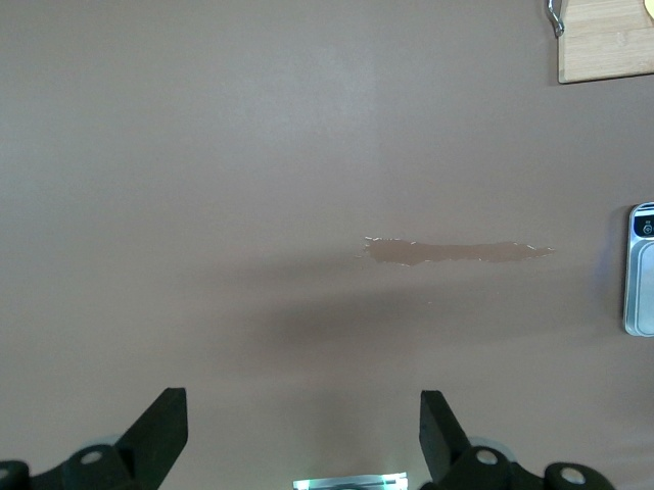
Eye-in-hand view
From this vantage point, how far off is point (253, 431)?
Its depth is about 65.2 cm.
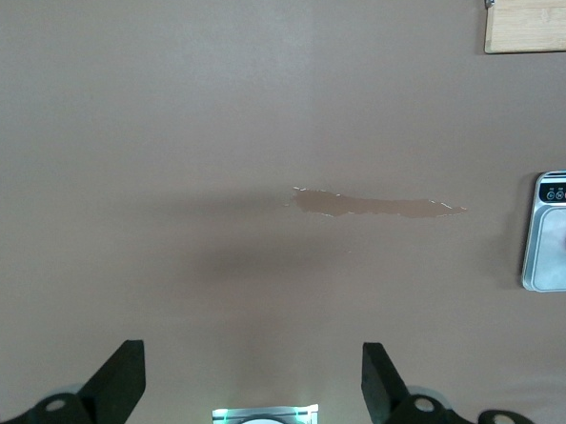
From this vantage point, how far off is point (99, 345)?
Its depth is about 62.3 cm.
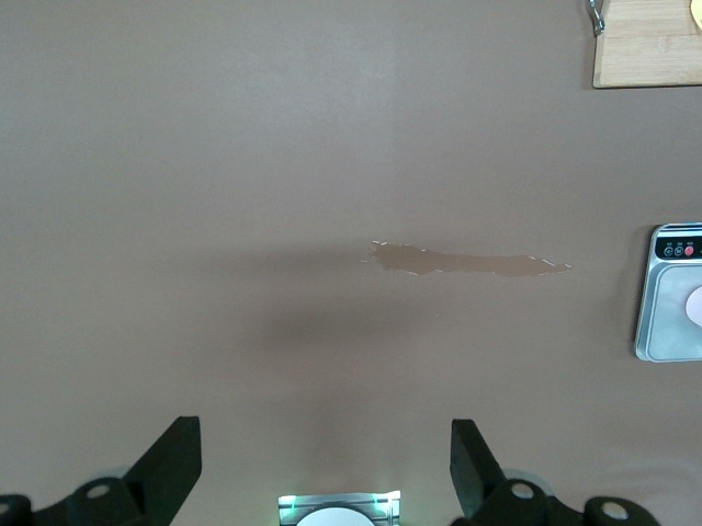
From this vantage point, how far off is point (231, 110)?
Its depth is about 52.0 cm.
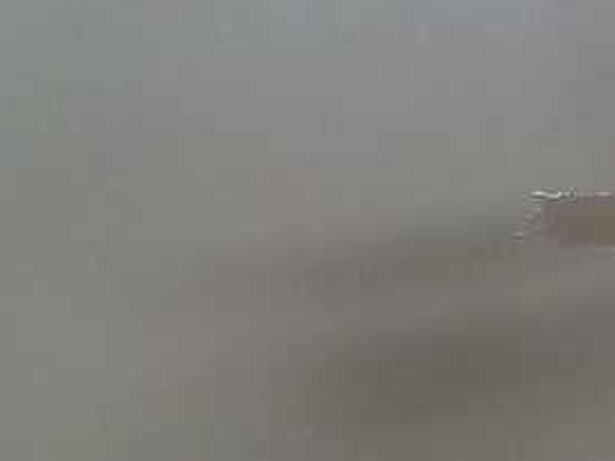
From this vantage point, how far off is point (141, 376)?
Its depth is about 65.6 cm.
